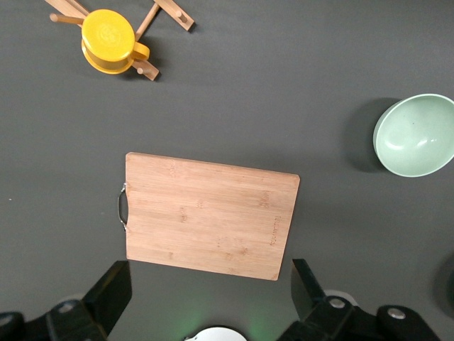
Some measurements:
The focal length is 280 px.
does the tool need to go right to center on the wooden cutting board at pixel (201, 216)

No.

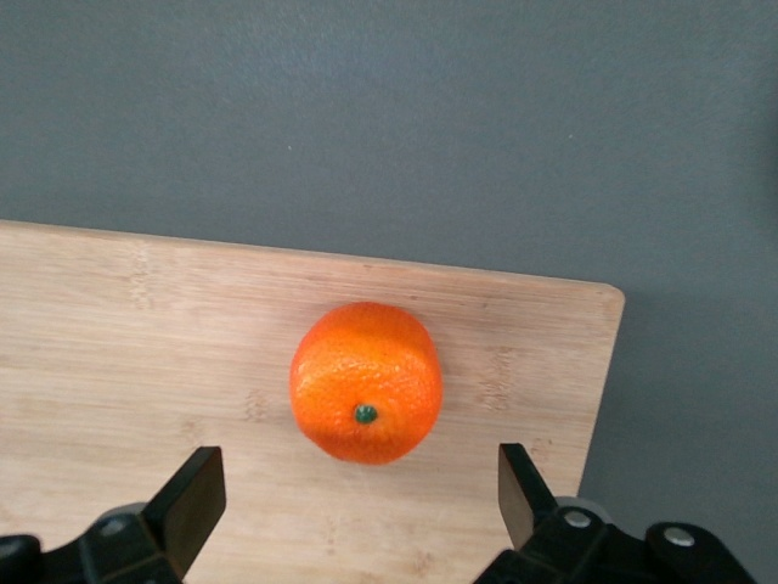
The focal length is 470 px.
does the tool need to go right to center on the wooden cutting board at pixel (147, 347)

No.

